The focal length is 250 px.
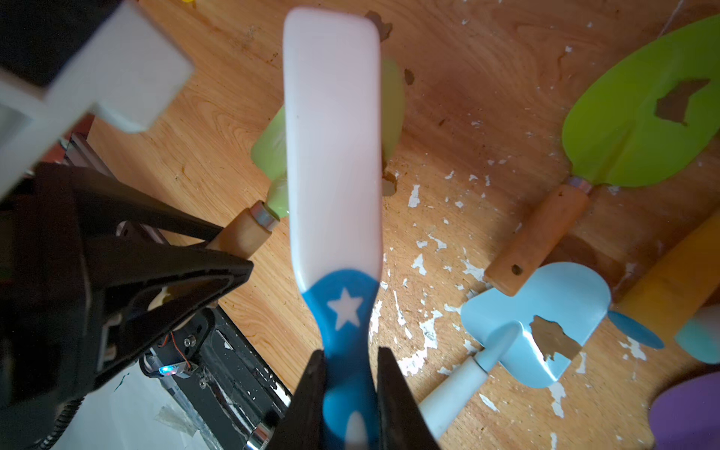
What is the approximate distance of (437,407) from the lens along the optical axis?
0.647 ft

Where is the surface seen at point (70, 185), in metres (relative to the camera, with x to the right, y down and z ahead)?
(-0.105, -0.012, 0.094)

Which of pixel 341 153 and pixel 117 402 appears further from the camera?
pixel 117 402

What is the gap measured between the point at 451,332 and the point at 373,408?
6.70 inches

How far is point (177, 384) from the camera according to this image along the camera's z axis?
0.326 metres

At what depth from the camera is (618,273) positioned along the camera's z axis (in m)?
0.175

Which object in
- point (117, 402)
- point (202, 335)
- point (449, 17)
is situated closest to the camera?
point (449, 17)

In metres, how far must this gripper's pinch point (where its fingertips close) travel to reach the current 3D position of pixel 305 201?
0.061

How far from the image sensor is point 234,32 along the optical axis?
0.302m

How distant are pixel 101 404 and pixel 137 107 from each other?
21.18 inches

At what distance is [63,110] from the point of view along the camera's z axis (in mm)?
66

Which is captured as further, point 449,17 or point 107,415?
point 107,415

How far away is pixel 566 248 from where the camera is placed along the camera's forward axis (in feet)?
0.611

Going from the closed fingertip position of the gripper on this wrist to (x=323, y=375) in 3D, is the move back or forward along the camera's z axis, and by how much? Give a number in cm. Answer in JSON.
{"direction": "back", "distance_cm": 2.4}

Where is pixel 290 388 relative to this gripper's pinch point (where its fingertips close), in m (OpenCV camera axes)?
(-0.067, 0.118, 0.174)

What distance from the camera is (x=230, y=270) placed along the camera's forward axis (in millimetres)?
145

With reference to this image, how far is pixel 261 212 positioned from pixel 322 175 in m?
0.087

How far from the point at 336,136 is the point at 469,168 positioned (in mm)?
168

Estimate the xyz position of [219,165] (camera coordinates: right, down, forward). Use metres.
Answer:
(-0.162, -0.061, 0.308)

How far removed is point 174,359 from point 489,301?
1.218 ft

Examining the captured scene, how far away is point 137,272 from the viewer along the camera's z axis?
0.098m

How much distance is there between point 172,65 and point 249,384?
315 millimetres

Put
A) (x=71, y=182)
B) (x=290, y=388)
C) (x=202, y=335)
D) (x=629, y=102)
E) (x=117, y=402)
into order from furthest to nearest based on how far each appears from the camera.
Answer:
(x=117, y=402) → (x=202, y=335) → (x=290, y=388) → (x=629, y=102) → (x=71, y=182)

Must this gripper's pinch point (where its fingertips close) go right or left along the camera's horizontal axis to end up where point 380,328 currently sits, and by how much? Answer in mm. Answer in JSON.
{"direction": "right", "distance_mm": 26}

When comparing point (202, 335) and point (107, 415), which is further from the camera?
point (107, 415)

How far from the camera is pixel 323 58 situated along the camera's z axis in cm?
7.6

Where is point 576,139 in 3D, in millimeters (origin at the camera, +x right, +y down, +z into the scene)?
(161, -53, 180)
